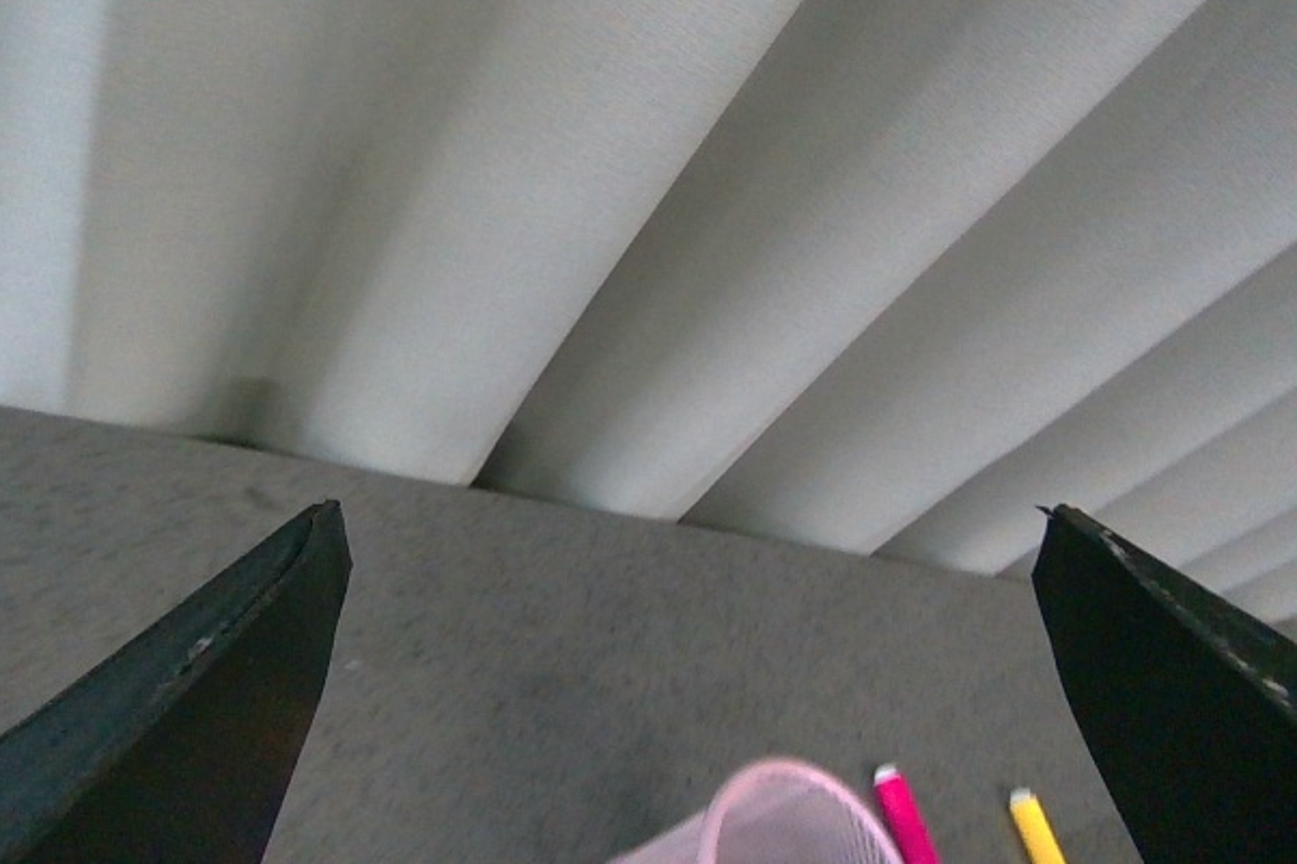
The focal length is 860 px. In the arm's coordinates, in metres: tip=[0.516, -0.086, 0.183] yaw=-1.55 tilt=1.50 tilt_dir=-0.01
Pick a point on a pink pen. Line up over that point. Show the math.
Pink pen: at (893, 789)
Going straight down, the gripper lands: below the image
Error right in the image ≈ 0.282 m
Error up in the image ≈ 0.165 m
Image right, in the arm's axes = (cos(yaw), sin(yaw)) = (cos(-1.55), sin(-1.55)) = (0.021, -1.000)
Image up, in the arm's axes = (-sin(yaw), cos(yaw)) = (1.000, 0.021)
Move = error right × image right + error up × image up = 0.282 × (0.021, -1.000) + 0.165 × (1.000, 0.021) = (0.171, -0.279) m
Target = tip + move = (0.516, -0.086) + (0.171, -0.279) = (0.687, -0.365) m
Distance to move = √(0.171² + (-0.279)²) = 0.327 m
Lined up already (within 0.02 m)? 0.327 ≥ 0.02, so no
